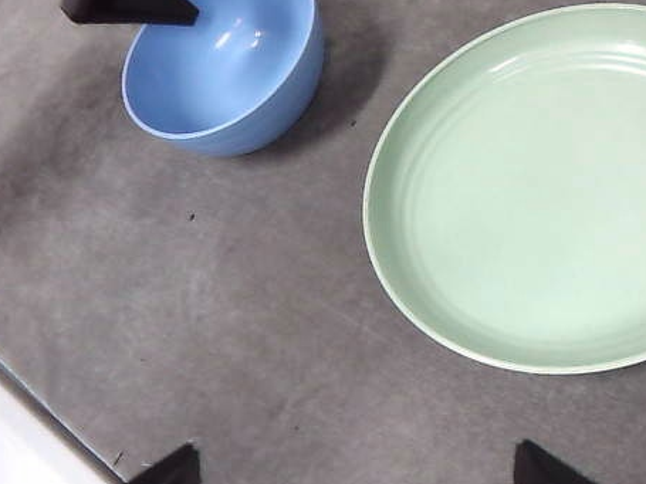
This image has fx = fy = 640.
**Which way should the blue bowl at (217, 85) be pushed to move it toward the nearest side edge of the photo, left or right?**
Left

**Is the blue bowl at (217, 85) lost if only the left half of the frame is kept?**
No

